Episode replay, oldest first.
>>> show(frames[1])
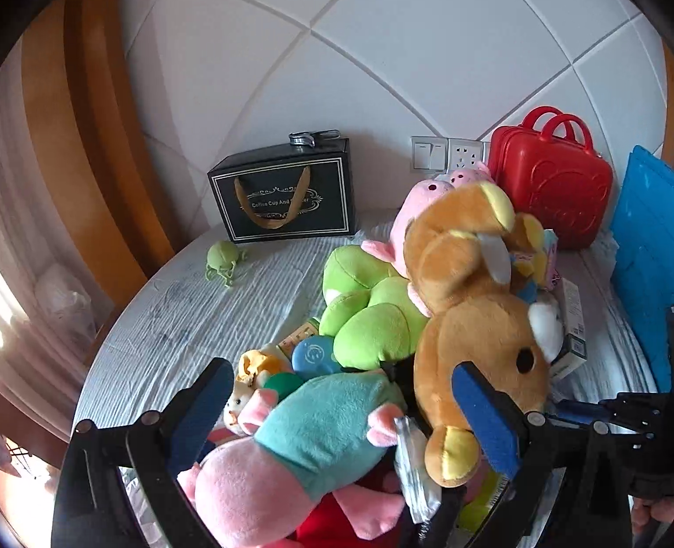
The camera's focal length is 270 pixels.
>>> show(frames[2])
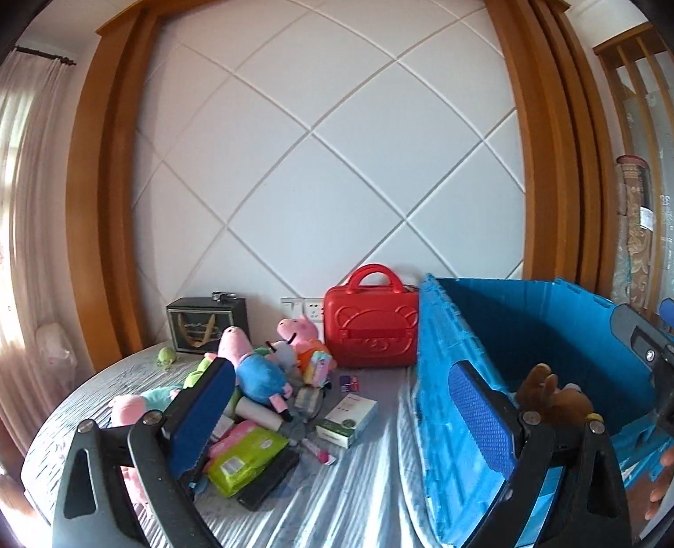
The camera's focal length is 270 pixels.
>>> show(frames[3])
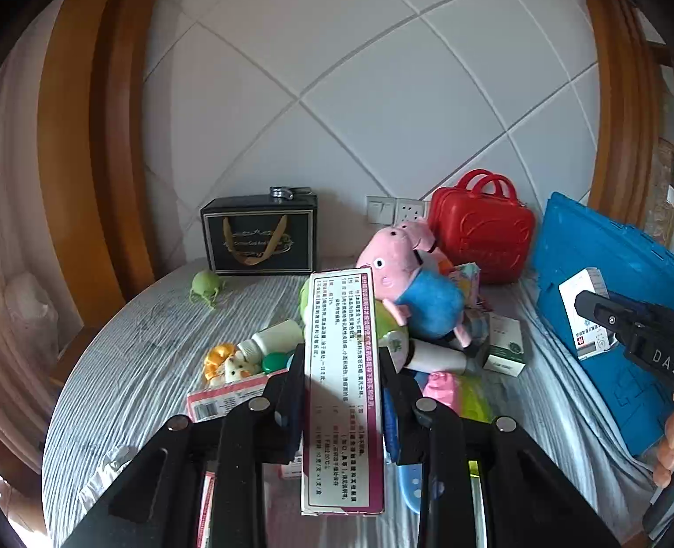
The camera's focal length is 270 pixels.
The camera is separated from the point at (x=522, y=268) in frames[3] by 62.6 centimeters.
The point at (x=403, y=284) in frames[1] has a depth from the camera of 25.9 centimeters.
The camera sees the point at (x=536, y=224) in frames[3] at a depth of 73.6 centimeters.
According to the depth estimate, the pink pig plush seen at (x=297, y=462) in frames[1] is 13.0 centimeters from the camera.
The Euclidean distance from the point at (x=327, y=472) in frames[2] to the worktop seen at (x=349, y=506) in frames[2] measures 8.9 centimeters.
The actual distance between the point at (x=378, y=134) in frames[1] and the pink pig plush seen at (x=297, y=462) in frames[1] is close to 56.0 centimeters.
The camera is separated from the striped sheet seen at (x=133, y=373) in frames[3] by 35.3 centimeters.
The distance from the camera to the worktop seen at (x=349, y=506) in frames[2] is 31.7 centimeters.
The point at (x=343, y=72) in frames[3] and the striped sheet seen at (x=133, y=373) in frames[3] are 78.6 centimeters apart.
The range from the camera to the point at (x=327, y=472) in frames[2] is 39.5 centimeters.
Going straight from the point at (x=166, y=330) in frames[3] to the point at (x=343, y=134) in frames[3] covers 60.4 centimeters.
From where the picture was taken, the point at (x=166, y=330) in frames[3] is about 45.9 centimeters away.
